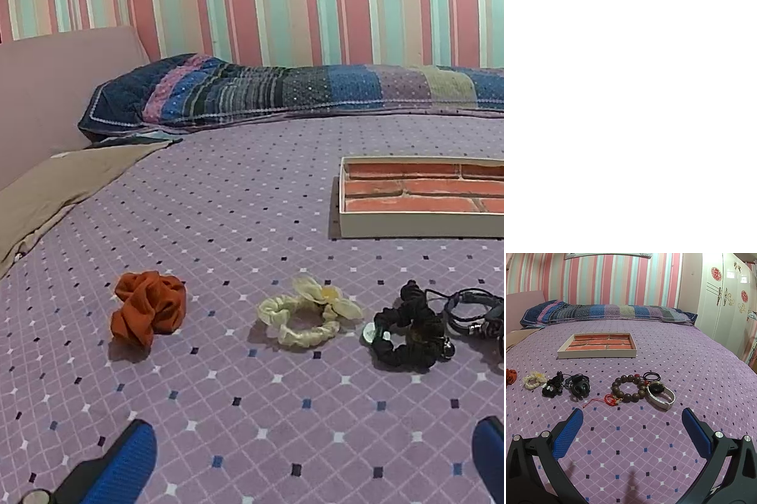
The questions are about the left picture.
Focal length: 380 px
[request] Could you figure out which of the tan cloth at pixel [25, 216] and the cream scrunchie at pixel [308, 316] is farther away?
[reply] the tan cloth
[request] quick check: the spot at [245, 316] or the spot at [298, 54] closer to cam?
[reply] the spot at [245, 316]
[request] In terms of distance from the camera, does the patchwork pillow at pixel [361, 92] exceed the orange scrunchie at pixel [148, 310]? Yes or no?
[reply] yes
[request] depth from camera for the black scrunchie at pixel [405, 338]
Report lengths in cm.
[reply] approximately 29.6cm
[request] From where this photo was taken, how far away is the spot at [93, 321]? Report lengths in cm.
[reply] approximately 39.9cm
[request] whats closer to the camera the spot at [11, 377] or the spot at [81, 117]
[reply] the spot at [11, 377]
